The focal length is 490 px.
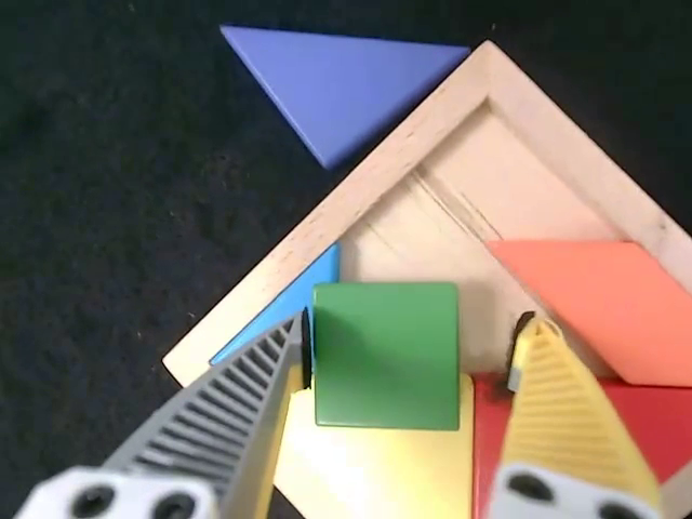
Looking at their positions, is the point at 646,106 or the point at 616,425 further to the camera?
the point at 646,106

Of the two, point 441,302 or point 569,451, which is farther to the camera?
point 441,302

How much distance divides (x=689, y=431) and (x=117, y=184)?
163 millimetres

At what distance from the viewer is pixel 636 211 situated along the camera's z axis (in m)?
0.120

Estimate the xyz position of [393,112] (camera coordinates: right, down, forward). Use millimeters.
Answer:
(15, -36, 125)

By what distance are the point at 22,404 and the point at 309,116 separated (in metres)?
0.124

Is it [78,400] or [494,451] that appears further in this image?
[78,400]

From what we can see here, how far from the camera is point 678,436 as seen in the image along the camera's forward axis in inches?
4.68

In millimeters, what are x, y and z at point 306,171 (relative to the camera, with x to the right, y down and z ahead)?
(-8, -23, 135)

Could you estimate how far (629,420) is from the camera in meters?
0.121

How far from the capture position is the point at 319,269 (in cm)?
13.1

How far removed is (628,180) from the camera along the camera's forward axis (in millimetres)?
119

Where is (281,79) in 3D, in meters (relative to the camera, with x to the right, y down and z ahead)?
(-0.014, -0.045, 0.127)

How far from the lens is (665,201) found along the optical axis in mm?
123

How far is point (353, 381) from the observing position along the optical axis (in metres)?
0.120

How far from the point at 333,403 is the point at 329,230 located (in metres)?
0.044

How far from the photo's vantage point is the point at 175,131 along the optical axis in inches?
5.49

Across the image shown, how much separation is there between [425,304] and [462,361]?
24mm

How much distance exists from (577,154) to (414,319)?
5.7cm

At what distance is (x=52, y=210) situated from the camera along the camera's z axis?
5.76 inches

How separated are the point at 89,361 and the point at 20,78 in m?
0.086

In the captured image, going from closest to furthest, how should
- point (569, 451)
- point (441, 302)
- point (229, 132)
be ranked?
point (569, 451)
point (441, 302)
point (229, 132)

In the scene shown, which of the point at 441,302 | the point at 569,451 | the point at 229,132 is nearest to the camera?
the point at 569,451
